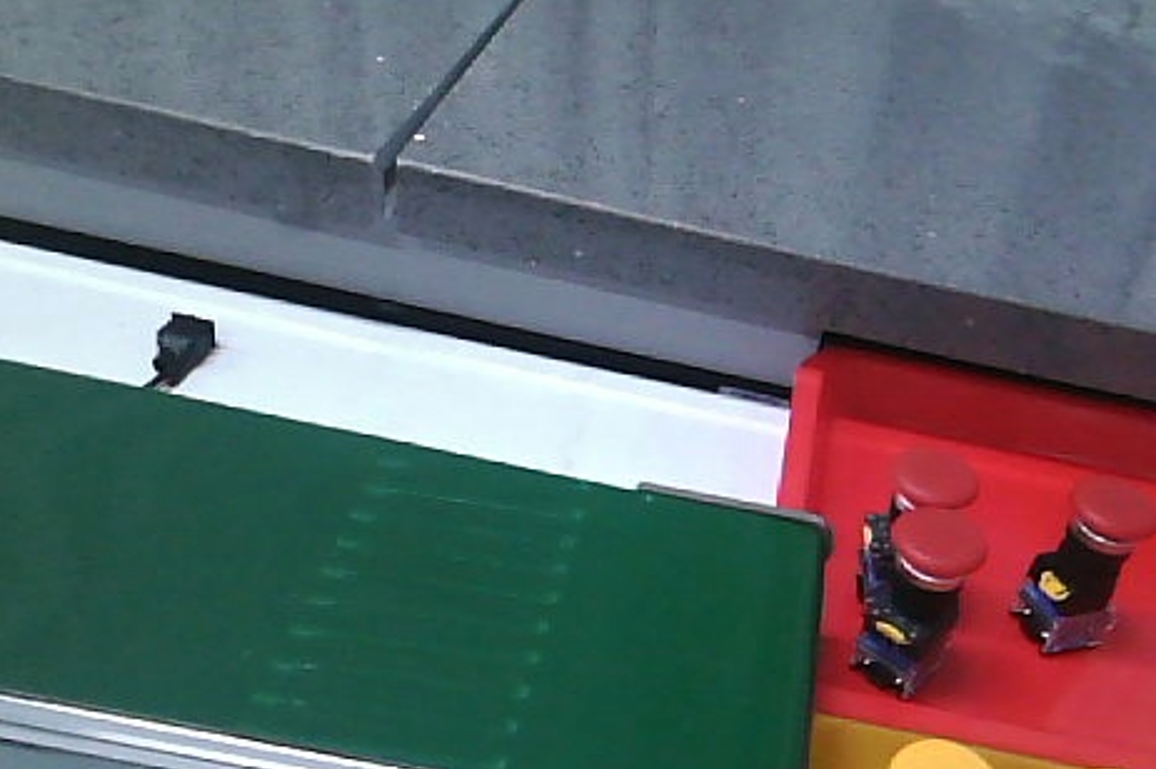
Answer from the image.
the red-capped button @ 942,548 aperture needed: 3.5 cm
the red-capped button @ 942,548 observed depth: 47.8 cm
